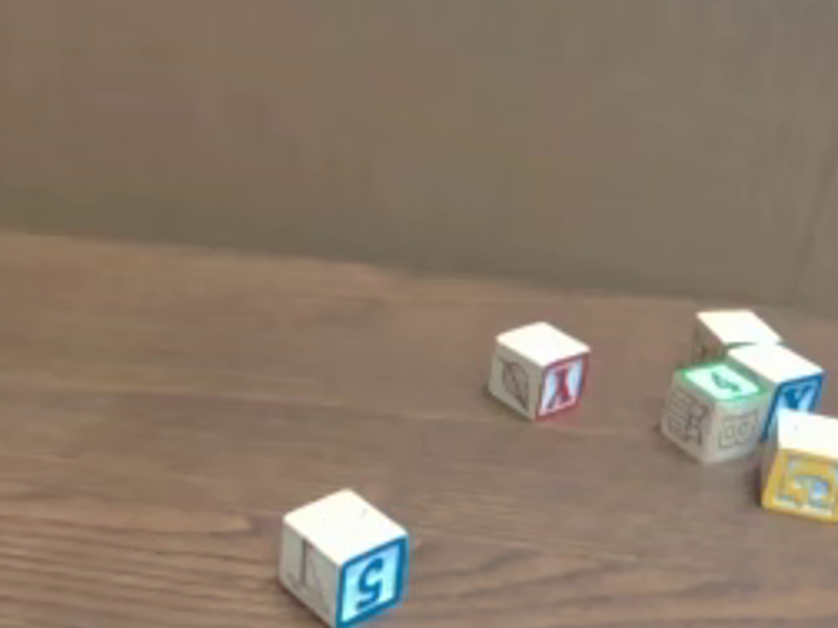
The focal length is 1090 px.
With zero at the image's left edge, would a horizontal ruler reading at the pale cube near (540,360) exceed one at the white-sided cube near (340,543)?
yes
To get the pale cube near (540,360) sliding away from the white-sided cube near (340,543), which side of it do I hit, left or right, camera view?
left
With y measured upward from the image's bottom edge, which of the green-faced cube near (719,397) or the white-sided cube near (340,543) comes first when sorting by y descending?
the green-faced cube
